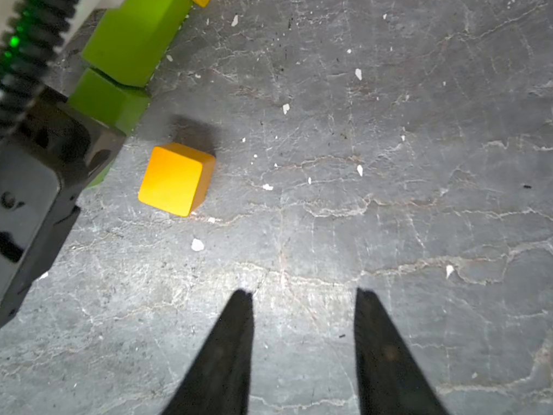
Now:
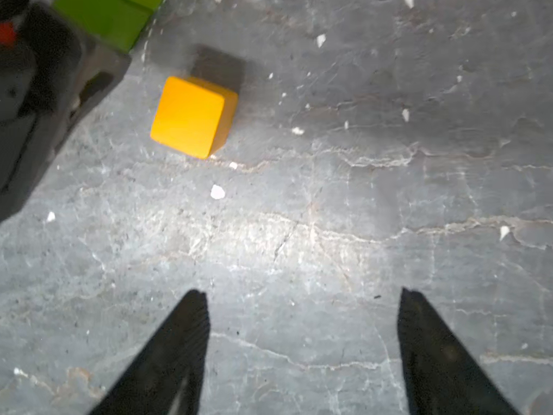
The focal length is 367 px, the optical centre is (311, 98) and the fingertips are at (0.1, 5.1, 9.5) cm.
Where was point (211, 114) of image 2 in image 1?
[191, 178]
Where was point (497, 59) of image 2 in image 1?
[433, 121]
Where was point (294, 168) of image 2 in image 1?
[265, 220]
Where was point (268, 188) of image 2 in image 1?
[243, 239]
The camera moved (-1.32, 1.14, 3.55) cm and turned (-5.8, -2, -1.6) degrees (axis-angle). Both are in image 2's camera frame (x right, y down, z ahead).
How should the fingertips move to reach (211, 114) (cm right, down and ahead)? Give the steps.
Same point in image 1: (191, 178)
Lens distortion: small, but non-square pixels can throw off triangulation
Depth ≈ 17.1 cm
Right of the camera = (x - centre x) · depth / focal length = (211 - 311) · 17.1 / 367 = -4.7 cm
Down from the camera = (y - centre y) · depth / focal length = (114 - 98) · 17.1 / 367 = 0.7 cm
Offset = (right, down, depth) - fingertips = (-4.7, 0.7, 17.1) - (0.1, 5.1, 9.5) = (-4.8, -4.4, 7.6) cm
Between the fingers? no
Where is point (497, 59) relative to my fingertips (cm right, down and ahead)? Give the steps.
Same point in image 1: (433, 121)
Lens distortion: small
Without the rotation = (433, 121) rotated by (5.8, 2, 1.6) degrees = (447, 87)
Parallax in x = 447 - 497 = -50 px
Pixels from centre = 447 - 311 = 136 px
Depth = (focal length · move right - pixels from centre · move ahead) / parallax = (367 · (-1.32) - 136 · 3.55) / (-50) = (-484.44 - 482.8) / (-50) = -967.24 / (-50) = 19.3 cm
Right of the camera ≈ 9.8 cm
Down from the camera ≈ -1.9 cm
Offset = (right, down, depth) - fingertips = (9.8, -1.9, 19.3) - (0.1, 5.1, 9.5) = (9.7, -7.0, 9.8) cm
Between the fingers? no
